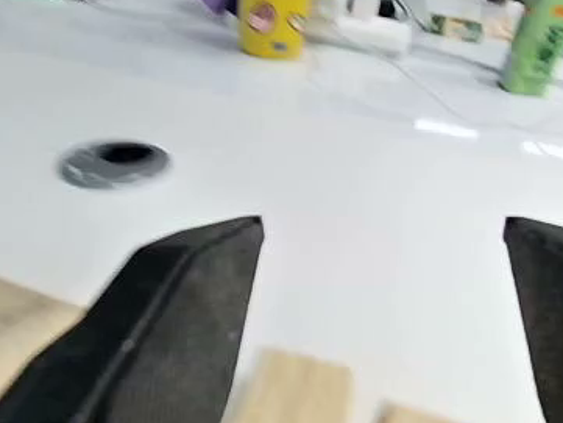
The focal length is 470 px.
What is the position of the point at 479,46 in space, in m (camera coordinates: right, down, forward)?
(0.261, -0.221, 0.596)

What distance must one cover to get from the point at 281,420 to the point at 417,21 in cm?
64.3

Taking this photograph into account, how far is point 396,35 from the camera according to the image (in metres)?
0.528

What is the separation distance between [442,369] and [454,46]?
51.1 cm

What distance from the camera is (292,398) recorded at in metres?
0.148

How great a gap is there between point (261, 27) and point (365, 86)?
4.46 inches

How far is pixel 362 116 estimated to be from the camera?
37.4 centimetres

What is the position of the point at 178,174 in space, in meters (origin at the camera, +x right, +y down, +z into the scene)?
(-0.057, -0.021, 0.285)

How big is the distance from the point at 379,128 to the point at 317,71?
4.85 inches

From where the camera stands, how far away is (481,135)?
366 millimetres

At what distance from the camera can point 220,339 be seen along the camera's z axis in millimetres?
82

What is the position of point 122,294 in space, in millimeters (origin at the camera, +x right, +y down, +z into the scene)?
(-21, 11, 68)

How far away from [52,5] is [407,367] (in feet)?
1.703

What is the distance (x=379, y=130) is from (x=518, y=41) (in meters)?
0.222

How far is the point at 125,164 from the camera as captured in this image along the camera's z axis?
28.6 cm

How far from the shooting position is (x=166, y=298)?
6.6 centimetres

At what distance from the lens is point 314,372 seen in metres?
0.156

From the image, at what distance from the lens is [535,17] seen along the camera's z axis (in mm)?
431
